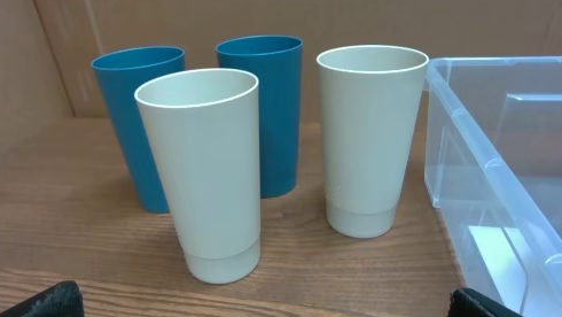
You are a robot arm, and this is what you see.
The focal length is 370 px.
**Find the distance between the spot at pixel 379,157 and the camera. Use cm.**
Roughly 31.8 centimetres

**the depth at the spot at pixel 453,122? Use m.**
Roughly 0.281 metres

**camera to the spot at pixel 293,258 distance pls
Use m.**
Roughly 0.345 metres

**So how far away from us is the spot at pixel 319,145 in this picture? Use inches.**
Roughly 21.6 inches

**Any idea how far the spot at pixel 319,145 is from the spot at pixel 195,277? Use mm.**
Roughly 286 millimetres

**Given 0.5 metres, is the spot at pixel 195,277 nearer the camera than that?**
Yes

